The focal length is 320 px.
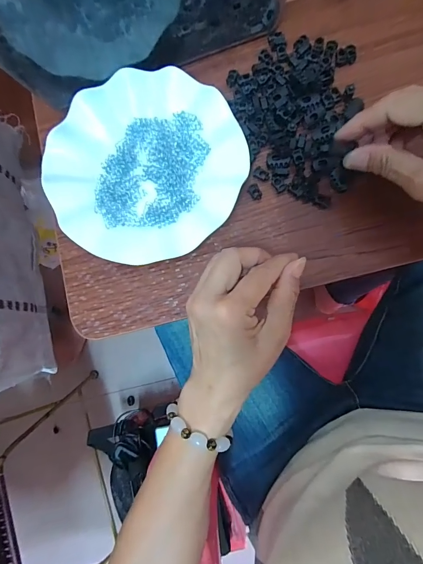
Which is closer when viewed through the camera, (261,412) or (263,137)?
(263,137)

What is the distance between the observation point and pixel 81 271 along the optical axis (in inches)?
12.30

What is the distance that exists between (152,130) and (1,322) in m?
0.27

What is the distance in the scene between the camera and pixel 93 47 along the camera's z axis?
0.28 meters

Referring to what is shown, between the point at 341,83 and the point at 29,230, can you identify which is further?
the point at 29,230

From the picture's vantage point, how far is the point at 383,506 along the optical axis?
0.723ft

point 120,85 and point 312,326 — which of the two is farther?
point 312,326

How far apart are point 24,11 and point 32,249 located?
29.3cm

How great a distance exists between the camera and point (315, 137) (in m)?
0.30

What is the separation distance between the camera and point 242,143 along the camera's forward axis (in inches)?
11.43

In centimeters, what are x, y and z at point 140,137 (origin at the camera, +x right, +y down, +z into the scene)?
(-6.9, -14.1, 31.4)

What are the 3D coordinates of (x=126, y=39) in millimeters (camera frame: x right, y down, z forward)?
(-75, -216, 286)

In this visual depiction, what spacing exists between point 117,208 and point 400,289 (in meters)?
0.37

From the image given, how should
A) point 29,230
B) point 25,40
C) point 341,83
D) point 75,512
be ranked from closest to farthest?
point 25,40, point 341,83, point 29,230, point 75,512

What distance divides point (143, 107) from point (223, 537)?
0.68m

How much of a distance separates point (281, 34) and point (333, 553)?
1.417ft

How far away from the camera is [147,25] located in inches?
11.52

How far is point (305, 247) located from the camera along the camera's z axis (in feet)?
0.99

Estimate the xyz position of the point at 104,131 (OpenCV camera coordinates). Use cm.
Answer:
(-10.7, -15.0, 32.0)

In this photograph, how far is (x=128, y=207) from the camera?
308 millimetres

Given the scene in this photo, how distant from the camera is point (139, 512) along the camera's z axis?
267 millimetres

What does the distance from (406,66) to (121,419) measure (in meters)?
0.69

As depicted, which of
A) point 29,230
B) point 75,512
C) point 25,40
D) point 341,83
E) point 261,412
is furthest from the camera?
point 75,512
